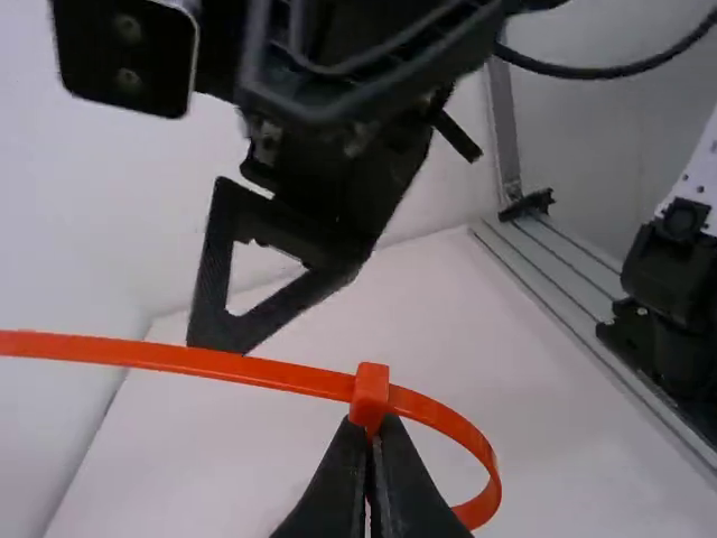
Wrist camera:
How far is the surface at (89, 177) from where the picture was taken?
0.765 m
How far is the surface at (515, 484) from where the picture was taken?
0.407 m
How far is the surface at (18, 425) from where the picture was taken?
0.537 m
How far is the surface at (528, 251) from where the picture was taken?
0.699 m
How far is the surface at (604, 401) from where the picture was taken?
0.459 m
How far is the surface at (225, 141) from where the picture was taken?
0.781 m
